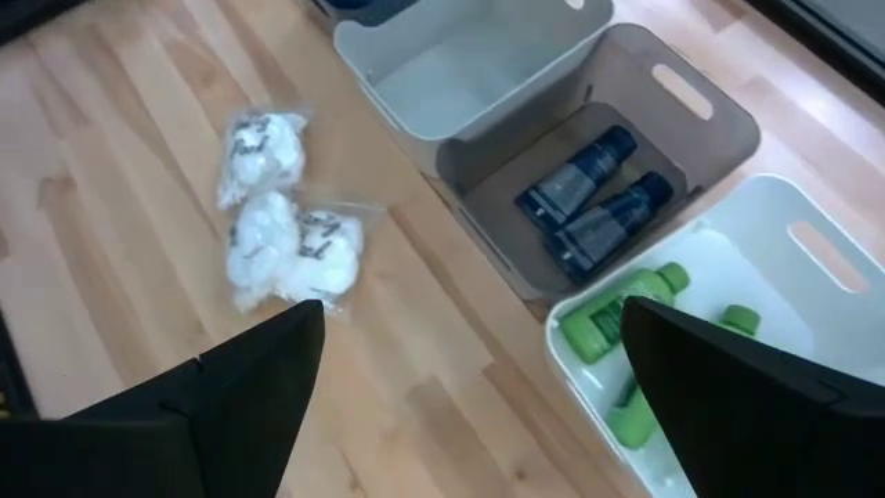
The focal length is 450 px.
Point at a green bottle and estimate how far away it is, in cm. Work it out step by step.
Location: (591, 324)
Endpoints: (571, 345), (679, 265)
Apparent size = √((679 - 571)² + (345 - 265)²) = 134 px
Real size ≈ 10.1 cm
Depth = focal length × real size / apparent size = 450 × 10.1 / 134 = 33.9 cm
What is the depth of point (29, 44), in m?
0.48
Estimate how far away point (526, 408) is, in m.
0.33
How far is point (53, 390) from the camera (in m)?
0.36
